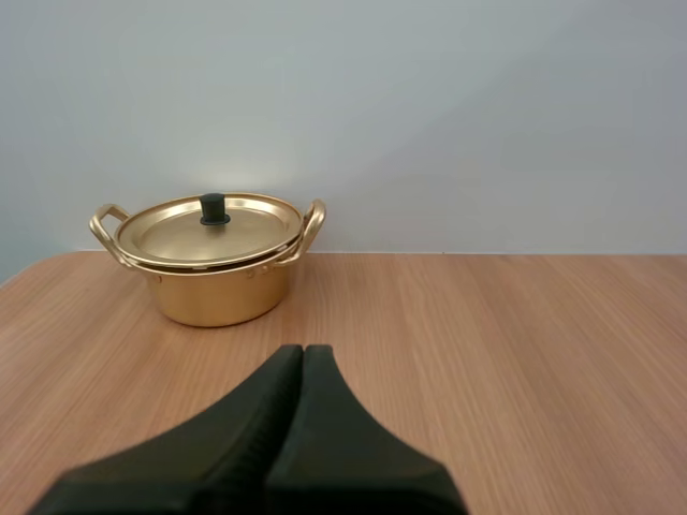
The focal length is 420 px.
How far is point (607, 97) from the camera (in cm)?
42.9
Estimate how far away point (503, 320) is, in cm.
39.1
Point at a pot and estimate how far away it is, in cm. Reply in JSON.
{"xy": [216, 256], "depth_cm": 33.4}
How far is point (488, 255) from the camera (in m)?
0.506
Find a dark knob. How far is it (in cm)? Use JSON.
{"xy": [216, 215], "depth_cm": 38.5}
